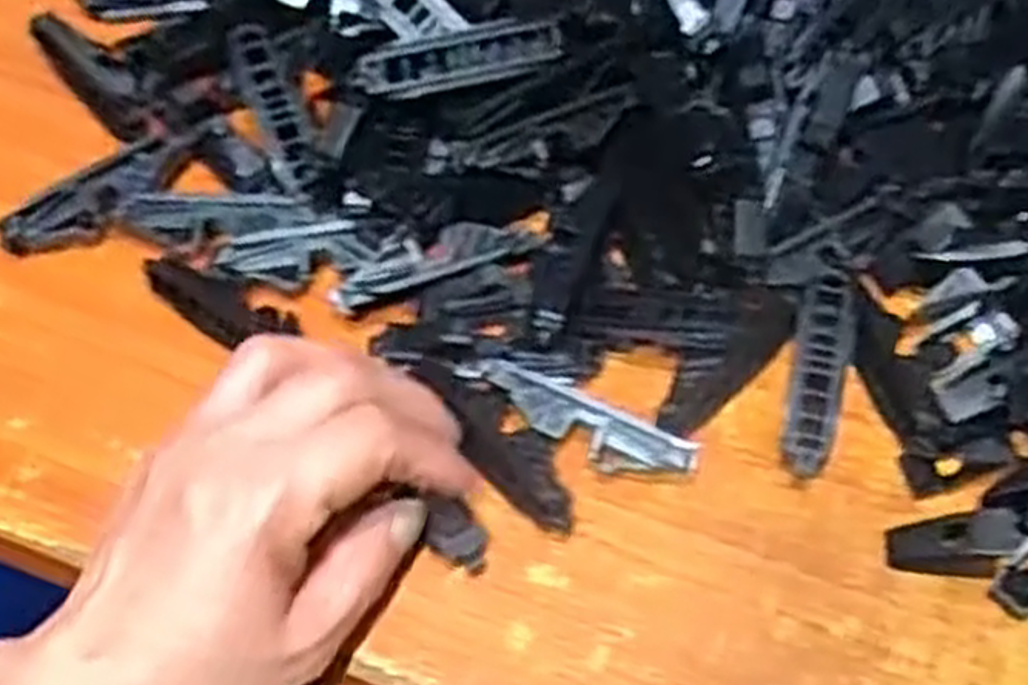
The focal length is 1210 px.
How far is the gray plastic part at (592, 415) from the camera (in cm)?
42.0
